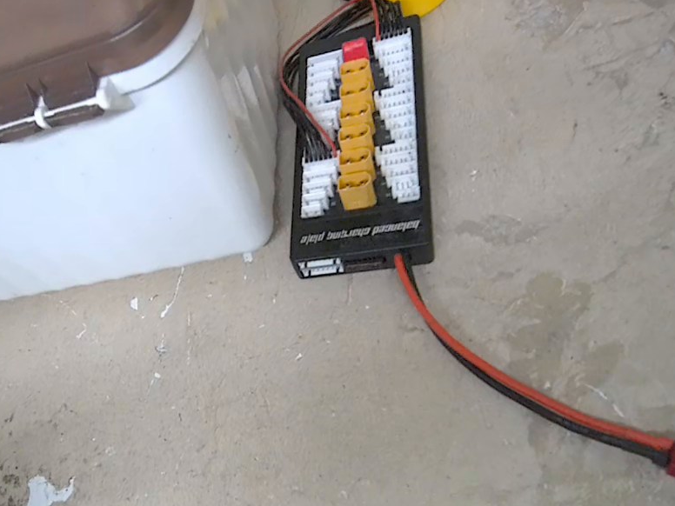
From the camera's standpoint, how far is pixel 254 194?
0.946 feet

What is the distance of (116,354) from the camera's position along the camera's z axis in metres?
0.31

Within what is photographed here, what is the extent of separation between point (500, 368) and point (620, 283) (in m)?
0.06

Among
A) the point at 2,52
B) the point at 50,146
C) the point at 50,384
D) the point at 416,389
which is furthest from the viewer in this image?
the point at 50,384

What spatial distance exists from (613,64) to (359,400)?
198mm

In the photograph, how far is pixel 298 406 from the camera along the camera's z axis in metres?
0.27

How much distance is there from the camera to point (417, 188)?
0.30 metres

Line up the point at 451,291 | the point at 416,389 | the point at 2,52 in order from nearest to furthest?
the point at 2,52
the point at 416,389
the point at 451,291

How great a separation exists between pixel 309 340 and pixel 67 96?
15.1 cm

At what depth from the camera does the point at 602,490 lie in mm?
234

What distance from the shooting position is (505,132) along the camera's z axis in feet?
1.07

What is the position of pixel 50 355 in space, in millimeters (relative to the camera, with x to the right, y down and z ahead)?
(-170, 56, 320)

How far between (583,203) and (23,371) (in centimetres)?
30.5

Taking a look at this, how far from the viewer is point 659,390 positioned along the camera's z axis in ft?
0.82

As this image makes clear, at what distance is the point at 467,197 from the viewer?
311 mm

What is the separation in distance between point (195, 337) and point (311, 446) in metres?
0.09

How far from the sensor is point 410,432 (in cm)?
25.8

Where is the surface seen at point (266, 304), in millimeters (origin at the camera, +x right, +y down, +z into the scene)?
(-38, 27, 305)

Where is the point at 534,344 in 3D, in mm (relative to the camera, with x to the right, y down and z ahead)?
(81, 39, 267)

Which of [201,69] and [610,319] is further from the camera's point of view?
[610,319]

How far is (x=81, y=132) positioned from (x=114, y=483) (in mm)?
161

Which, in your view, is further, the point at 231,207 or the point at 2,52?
the point at 231,207
